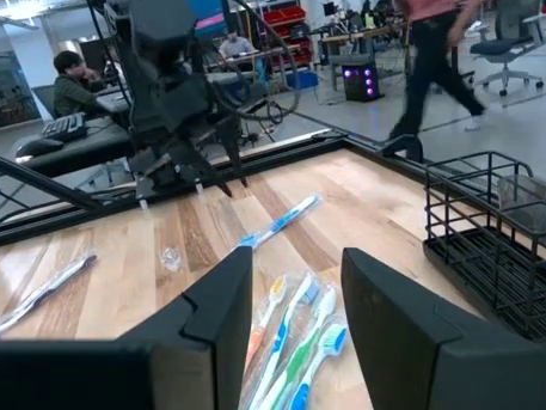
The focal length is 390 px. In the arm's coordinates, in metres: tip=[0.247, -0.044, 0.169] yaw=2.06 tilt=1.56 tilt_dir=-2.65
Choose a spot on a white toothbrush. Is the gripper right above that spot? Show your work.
White toothbrush: pixel (306, 291)
Where the gripper would land: below the image
Error right in the image ≈ -0.001 m
Error up in the image ≈ 0.237 m
Image right, in the arm's axes = (cos(yaw), sin(yaw)) = (cos(2.06), sin(2.06)) = (-0.470, 0.883)
Image up, in the arm's axes = (-sin(yaw), cos(yaw)) = (-0.883, -0.470)
Move = error right × image right + error up × image up = -0.001 × (-0.470, 0.883) + 0.237 × (-0.883, -0.470) = (-0.209, -0.112) m
Goal = tip + move = (0.247, -0.044) + (-0.209, -0.112) = (0.038, -0.156) m
Distance to move = √((-0.209)² + (-0.112)²) = 0.237 m
Lined up (within 0.02 m)? 0.237 ≥ 0.02, so no
